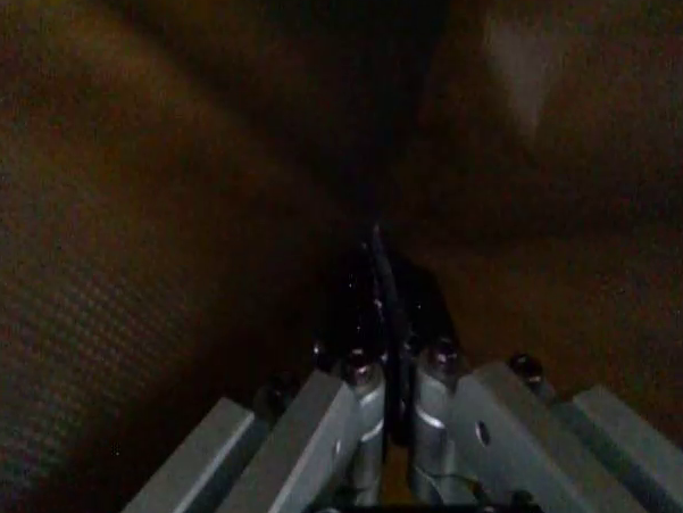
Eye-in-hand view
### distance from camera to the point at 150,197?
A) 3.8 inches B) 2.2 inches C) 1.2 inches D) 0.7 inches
A) 3.8 inches

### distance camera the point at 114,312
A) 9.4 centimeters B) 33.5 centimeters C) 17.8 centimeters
A) 9.4 centimeters

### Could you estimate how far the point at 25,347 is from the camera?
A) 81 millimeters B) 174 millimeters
A) 81 millimeters

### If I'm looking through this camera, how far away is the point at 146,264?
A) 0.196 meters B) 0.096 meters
B) 0.096 meters

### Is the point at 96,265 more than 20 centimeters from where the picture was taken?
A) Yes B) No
B) No

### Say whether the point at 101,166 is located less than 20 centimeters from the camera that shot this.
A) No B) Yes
B) Yes

